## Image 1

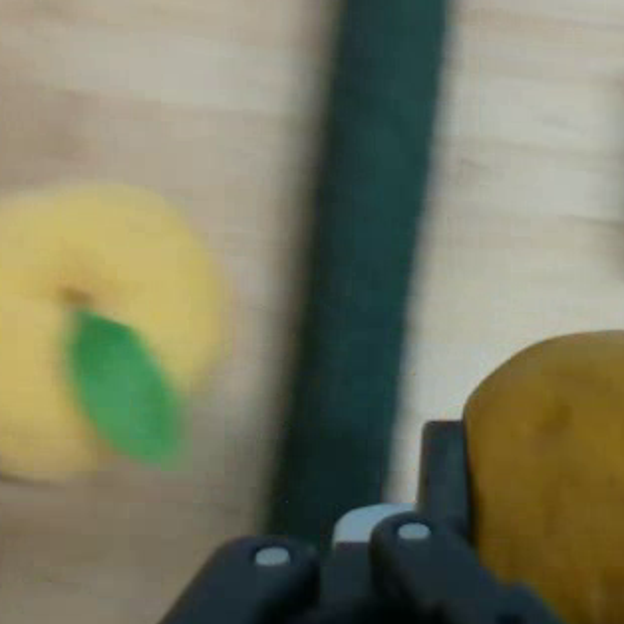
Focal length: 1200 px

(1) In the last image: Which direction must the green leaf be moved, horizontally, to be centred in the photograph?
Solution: Right
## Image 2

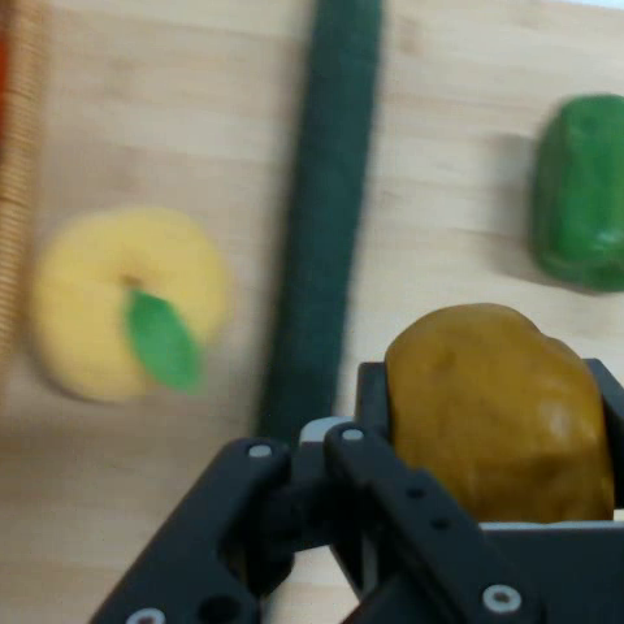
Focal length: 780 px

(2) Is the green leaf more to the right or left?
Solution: Left
